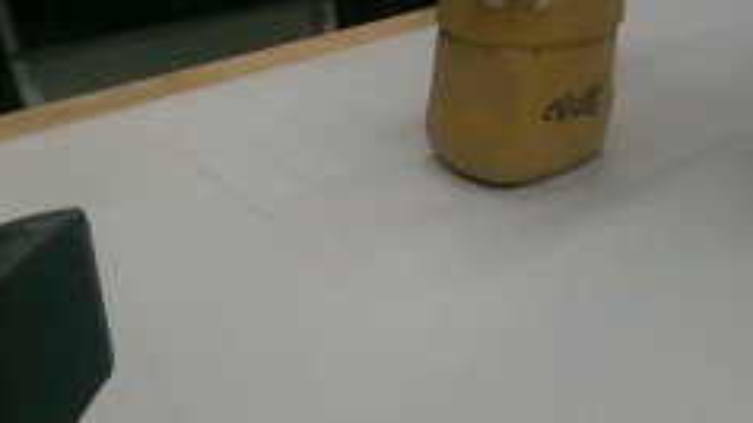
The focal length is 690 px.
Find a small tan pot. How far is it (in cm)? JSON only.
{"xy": [522, 77], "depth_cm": 26.9}
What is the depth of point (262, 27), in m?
1.769
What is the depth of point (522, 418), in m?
0.190
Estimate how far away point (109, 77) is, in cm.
160.8
